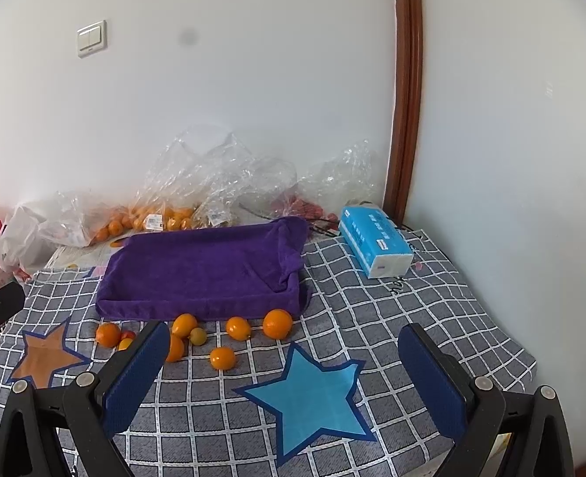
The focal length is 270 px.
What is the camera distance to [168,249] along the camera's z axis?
0.51 meters

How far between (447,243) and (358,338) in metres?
0.37

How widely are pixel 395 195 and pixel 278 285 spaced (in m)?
0.48

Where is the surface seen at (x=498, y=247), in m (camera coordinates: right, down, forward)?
(0.392, 0.013, 0.406)

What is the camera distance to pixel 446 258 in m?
0.54

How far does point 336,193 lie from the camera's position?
63.5cm

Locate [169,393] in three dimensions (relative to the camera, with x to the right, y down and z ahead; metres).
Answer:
(-0.152, 0.190, 0.268)

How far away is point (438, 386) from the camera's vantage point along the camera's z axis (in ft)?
0.23

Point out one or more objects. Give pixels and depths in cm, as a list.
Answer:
- blue tissue pack (375,248): 43.9 cm

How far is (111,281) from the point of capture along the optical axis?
391 mm

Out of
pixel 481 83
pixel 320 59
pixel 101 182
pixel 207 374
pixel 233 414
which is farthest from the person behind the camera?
pixel 101 182

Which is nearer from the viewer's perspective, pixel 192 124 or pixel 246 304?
pixel 246 304

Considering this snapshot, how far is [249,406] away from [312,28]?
0.73 m

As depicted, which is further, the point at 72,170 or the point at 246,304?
the point at 72,170

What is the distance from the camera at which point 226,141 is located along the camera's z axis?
607 millimetres

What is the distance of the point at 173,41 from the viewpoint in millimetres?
451

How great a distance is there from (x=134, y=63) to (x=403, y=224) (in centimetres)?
83.7

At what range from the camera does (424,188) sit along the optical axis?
63.2 cm
